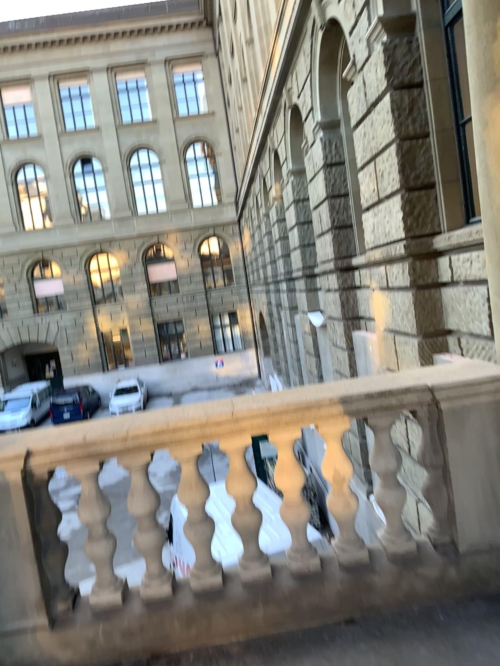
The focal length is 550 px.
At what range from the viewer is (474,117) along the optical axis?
98.8 inches

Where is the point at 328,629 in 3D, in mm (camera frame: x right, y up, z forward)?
(340, -1306, 2381)

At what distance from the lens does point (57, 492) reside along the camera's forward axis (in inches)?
96.7

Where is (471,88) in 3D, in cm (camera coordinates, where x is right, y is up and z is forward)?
(100, 107, 250)

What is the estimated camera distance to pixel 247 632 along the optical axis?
242cm

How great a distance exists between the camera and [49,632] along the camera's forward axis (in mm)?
2398

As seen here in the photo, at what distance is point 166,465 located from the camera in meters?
2.46

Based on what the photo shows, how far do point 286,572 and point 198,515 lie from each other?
1.55ft

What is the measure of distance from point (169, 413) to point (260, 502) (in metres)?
0.60

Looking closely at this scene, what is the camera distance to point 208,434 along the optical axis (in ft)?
7.89

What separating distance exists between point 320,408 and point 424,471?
0.62 metres

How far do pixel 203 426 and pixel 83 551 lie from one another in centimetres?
84

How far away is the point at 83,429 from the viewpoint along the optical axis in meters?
2.46

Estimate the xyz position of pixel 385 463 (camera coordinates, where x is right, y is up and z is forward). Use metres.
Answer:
(0.63, -0.63, 2.56)

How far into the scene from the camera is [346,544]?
2.55 meters

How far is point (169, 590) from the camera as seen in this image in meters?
2.52

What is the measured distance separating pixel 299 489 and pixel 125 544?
844 mm

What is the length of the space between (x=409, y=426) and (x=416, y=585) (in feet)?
2.30
